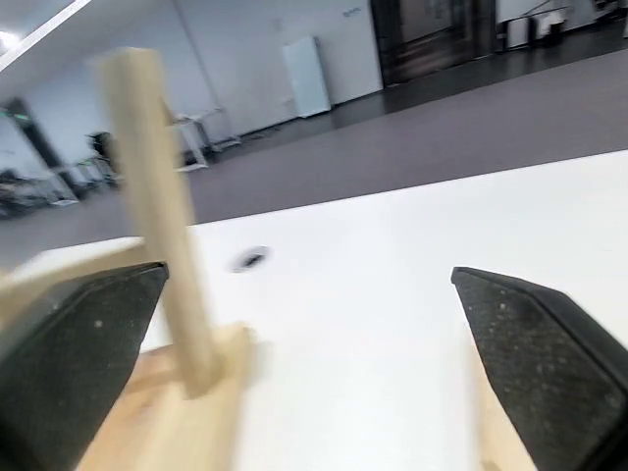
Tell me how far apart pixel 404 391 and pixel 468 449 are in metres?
0.05

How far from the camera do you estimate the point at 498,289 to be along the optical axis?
7.3 centimetres

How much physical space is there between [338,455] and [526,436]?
136 millimetres

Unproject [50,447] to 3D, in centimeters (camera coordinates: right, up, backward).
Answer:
(-4.7, -3.5, -5.3)

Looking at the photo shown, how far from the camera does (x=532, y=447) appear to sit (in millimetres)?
63

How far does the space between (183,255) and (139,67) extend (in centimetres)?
9.8

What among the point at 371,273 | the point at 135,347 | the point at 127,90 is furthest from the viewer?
the point at 371,273

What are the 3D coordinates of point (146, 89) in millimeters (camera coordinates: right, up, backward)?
(-80, 78, -143)

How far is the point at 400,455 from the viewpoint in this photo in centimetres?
16.2

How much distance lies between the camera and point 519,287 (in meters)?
0.07

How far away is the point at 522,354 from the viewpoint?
2.59 inches

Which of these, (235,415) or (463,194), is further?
(463,194)

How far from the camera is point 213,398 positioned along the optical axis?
222 mm

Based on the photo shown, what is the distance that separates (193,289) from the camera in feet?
0.64

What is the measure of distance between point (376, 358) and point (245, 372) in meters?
0.11

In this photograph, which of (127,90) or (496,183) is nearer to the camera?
(127,90)

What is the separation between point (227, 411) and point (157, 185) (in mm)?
160

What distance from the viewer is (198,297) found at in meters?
0.20

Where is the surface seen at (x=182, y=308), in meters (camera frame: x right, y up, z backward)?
(-0.087, -0.038, -0.198)

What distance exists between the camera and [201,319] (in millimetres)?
209

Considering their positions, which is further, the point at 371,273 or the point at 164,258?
the point at 371,273

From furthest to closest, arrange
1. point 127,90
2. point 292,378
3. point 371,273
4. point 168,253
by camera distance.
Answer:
point 371,273 > point 292,378 > point 168,253 > point 127,90

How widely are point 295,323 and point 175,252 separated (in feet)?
0.44
